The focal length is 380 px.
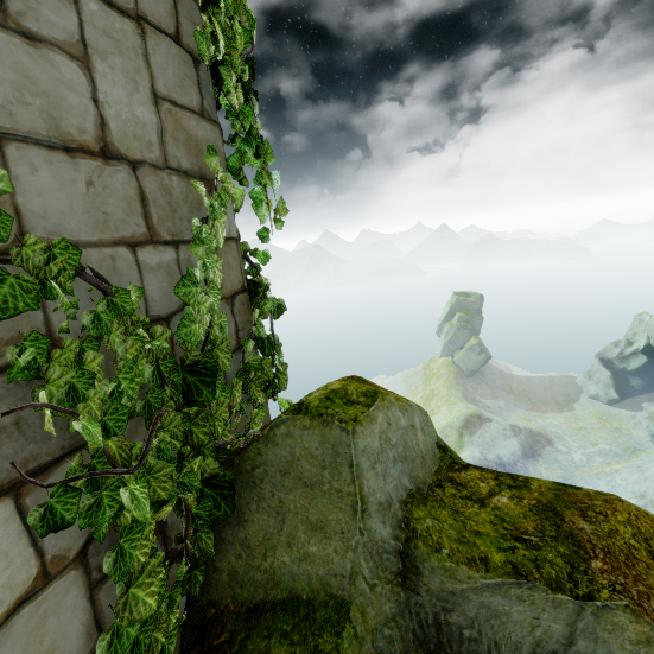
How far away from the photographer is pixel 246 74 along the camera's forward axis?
212cm

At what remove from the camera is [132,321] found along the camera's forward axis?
1516mm

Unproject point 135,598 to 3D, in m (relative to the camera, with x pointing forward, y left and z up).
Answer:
(1.47, 0.74, -1.04)

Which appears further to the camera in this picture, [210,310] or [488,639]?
[210,310]

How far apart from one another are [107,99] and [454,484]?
236 centimetres

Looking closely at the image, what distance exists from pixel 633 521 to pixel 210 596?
1836mm

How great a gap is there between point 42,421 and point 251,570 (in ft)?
3.53

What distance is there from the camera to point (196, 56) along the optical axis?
84.5 inches

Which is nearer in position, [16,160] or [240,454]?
[16,160]

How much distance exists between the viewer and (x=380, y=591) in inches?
60.1

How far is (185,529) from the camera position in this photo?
1713 millimetres

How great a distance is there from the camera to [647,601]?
136 cm

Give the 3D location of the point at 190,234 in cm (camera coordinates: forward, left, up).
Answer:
(202, 75, 51)

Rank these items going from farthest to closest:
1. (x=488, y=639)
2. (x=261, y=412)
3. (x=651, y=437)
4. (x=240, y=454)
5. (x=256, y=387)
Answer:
(x=651, y=437) → (x=261, y=412) → (x=256, y=387) → (x=240, y=454) → (x=488, y=639)

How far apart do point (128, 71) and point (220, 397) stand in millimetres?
1676

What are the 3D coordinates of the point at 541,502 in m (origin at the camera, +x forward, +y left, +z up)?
(1.78, -0.95, -0.78)

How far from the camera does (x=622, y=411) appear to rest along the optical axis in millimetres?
71974

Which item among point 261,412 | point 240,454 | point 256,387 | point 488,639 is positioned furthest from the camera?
point 261,412

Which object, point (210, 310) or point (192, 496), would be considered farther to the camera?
point (210, 310)

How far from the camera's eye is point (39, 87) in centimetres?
125

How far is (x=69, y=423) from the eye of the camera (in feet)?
3.93

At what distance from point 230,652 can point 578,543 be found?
55.3 inches

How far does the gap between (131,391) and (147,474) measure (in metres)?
0.33
